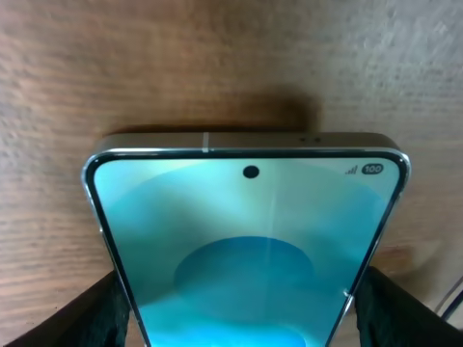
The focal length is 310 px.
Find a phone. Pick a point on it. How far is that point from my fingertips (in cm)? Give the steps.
Where the fingertips would meet: pixel (239, 285), depth: about 9.5 cm
Phone: pixel (243, 215), depth: about 6.9 cm
Ahead = object depth - fingertip depth = 6.9 - 9.5 = -2.6 cm
Right of the fingertips: about 0.1 cm
Down from the fingertips: about -2.5 cm
Total distance = sqrt(ahead^2 + right^2 + down^2) = sqrt((-2.6)^2 + 0.1^2 + (-2.5)^2) = 3.6 cm
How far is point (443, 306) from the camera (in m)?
0.19
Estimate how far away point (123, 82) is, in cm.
6.4
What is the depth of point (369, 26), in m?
0.07
